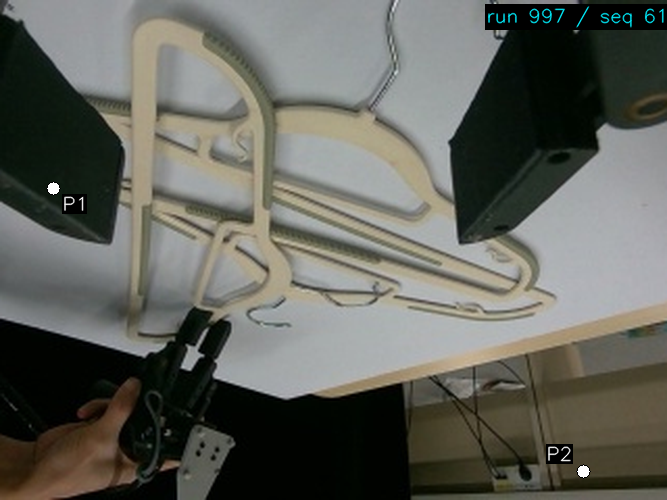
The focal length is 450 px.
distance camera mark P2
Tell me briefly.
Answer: Looking through the camera, mark P2 is about 146.8 cm away.
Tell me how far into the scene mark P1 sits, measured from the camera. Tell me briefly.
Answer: Mark P1 lies at roughly 7.8 cm from the camera.
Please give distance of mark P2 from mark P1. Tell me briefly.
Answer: The segment joining mark P2 and mark P1 has a length of 179.0 cm.
